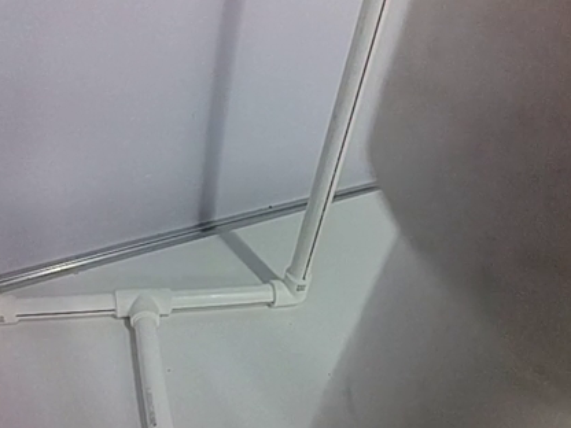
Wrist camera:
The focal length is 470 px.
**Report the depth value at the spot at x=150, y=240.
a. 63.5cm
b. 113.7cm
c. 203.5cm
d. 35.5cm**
a

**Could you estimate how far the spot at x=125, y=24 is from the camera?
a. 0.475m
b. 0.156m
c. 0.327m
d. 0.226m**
a

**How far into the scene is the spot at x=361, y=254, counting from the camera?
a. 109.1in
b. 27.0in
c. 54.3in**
b

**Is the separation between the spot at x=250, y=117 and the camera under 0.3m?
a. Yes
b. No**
b

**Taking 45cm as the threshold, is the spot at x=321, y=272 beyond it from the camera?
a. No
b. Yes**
b

